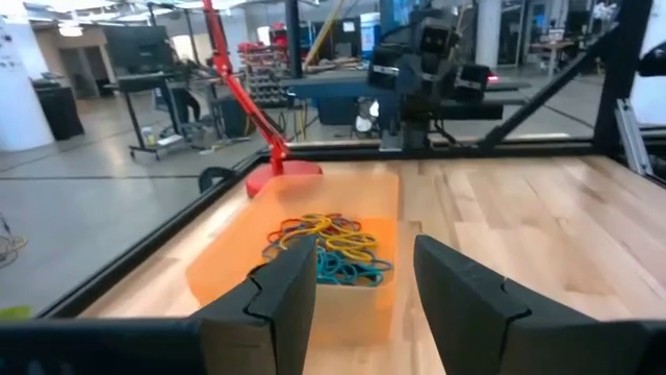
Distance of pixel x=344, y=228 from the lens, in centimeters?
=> 39
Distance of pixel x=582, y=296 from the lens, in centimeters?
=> 26
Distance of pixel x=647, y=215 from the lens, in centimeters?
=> 35
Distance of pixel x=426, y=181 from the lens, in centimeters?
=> 48
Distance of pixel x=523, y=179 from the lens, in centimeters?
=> 45
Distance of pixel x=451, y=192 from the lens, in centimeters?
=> 44
